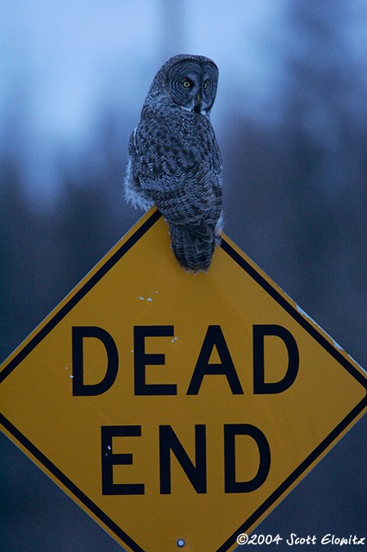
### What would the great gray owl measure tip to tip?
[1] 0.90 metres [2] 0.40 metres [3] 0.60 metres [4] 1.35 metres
3

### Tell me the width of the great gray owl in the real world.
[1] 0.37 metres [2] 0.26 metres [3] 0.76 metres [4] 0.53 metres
2

